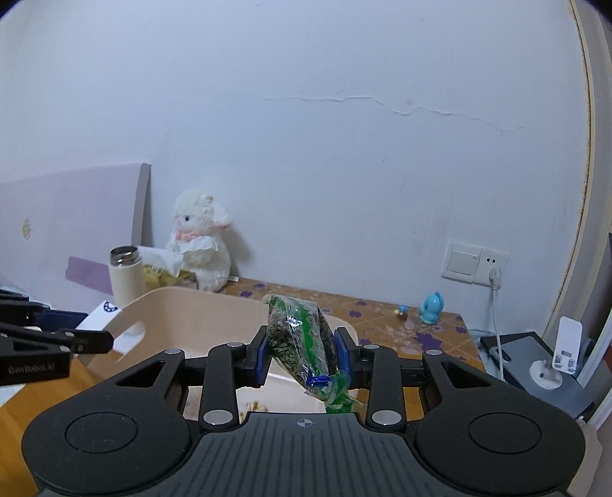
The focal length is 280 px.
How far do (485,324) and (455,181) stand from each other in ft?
1.263

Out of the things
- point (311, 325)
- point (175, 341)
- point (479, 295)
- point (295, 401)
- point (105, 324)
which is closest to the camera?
point (311, 325)

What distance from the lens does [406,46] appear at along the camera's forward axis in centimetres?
46.6

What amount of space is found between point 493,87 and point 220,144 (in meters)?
0.673

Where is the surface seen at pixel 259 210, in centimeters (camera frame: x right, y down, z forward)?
(-11.2, -13.6, 67.0)

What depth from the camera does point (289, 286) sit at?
0.719 m

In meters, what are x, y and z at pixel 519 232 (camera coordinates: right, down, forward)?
(0.523, -0.087, 0.553)

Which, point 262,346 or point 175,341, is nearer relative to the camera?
point 262,346

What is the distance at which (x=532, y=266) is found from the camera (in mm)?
569

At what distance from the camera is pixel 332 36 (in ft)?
1.609

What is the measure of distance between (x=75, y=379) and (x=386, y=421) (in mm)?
483

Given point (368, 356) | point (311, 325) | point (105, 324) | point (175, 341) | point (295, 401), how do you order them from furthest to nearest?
point (175, 341) > point (295, 401) > point (105, 324) > point (311, 325) > point (368, 356)

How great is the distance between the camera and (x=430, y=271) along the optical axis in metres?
0.635

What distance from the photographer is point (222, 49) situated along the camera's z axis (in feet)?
1.772

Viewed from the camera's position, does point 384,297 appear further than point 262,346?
Yes

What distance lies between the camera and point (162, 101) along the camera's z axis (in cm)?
61.1

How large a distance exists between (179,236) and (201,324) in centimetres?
28.3

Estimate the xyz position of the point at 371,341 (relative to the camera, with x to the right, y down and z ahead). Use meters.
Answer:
(0.124, 0.142, 0.522)

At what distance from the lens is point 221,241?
652 millimetres

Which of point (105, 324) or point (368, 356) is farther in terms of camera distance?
point (105, 324)

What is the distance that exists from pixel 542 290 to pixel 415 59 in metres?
0.671

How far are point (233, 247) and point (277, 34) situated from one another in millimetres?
556

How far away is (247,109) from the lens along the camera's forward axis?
0.588 meters
